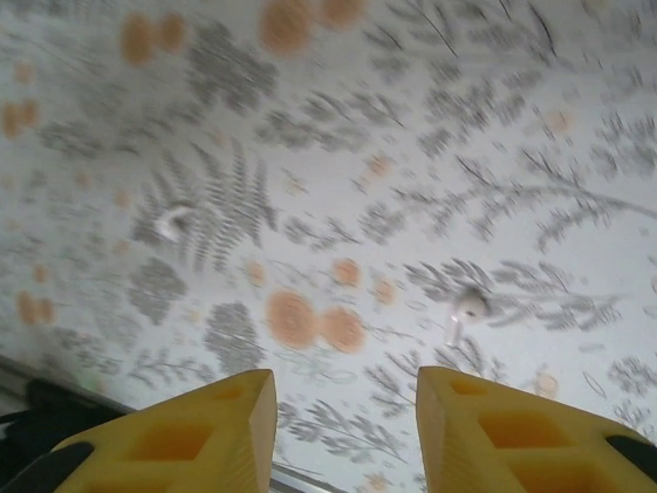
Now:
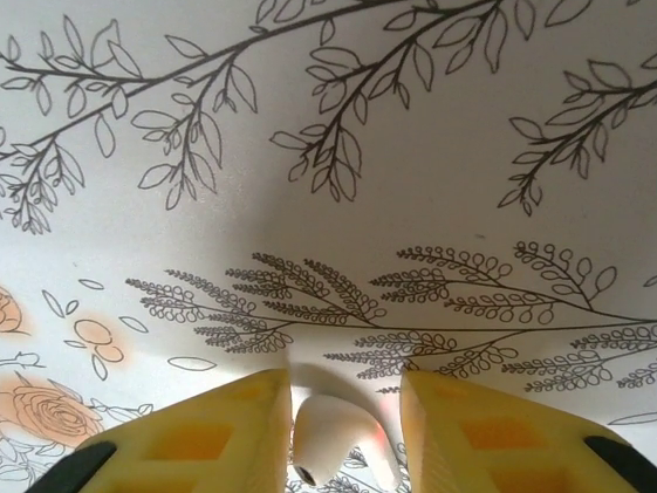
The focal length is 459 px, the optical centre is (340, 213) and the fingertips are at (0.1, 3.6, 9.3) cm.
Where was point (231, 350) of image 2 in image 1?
[434, 300]
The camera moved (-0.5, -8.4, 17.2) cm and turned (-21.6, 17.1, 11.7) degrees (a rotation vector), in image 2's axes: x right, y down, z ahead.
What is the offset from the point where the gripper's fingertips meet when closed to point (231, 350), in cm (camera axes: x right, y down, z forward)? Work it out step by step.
Same point in image 1: (434, 300)
Lens distortion: small
Without the rotation = (434, 300) rotated by (21.6, -17.1, -11.7) degrees = (293, 118)
Shift in y = 118 - 350 = -232 px
Pixels from centre = 118 - 213 = -95 px
Depth = (focal length · move down - pixels from centre · move ahead) / shift = (459 · (-8.4) - (-95) · 17.2) / (-232) = (-3855.6 - (-1634)) / (-232) = -2221.6 / (-232) = 9.6 cm
Right of the camera = (x - centre x) · depth / focal length = (231 - 340) · 9.6 / 459 = -2.3 cm
Down from the camera = (y - centre y) · depth / focal length = (350 - 213) · 9.6 / 459 = 2.9 cm
From the fingertips = (right, down, depth) - fingertips = (-2.3, 2.9, 9.6) - (0.1, 3.6, 9.3) = (-2.4, -0.7, 0.3) cm
If I closed now, would that point be between the fingertips? maybe
